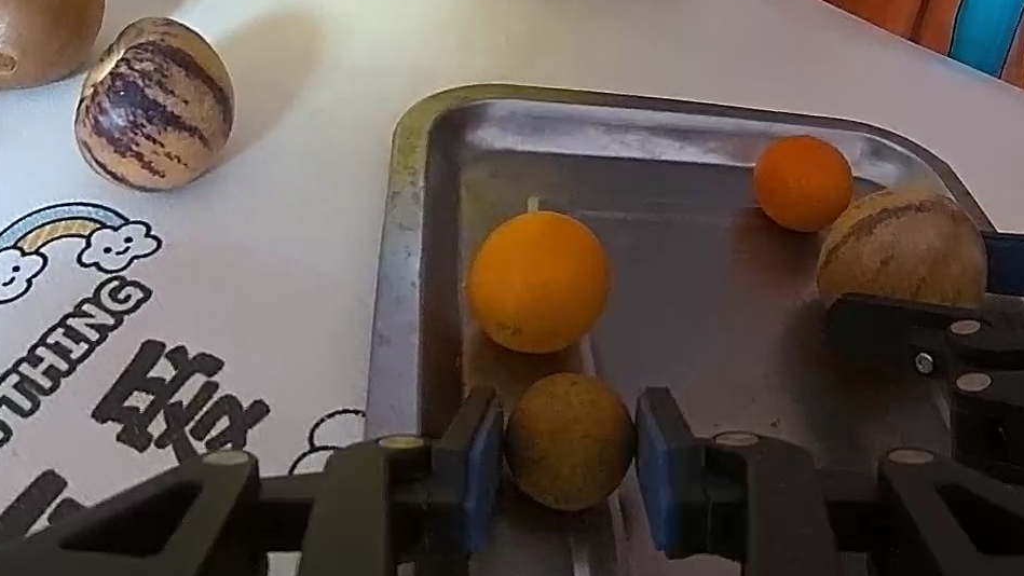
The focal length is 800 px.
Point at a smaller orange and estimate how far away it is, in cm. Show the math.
Pixel: (803, 183)
Edges: (752, 184), (852, 184)
Apparent span = 852 − 752 = 100 px
Real span ≈ 3.3 cm
Depth = focal length × real span ÷ apparent span = 800 × 3.3 ÷ 100 = 26.4 cm
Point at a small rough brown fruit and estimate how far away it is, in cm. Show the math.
Pixel: (569, 442)
Edges: (569, 372), (569, 511)
Apparent span = 511 − 372 = 139 px
Real span ≈ 2.8 cm
Depth = focal length × real span ÷ apparent span = 800 × 2.8 ÷ 139 = 16.1 cm
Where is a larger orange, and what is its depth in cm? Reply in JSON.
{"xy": [538, 283], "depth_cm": 18.4}
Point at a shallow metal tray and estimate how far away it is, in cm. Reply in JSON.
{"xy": [407, 221], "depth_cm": 21.0}
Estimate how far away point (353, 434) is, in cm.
16.6
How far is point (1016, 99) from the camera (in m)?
0.436
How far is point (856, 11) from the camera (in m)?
0.731
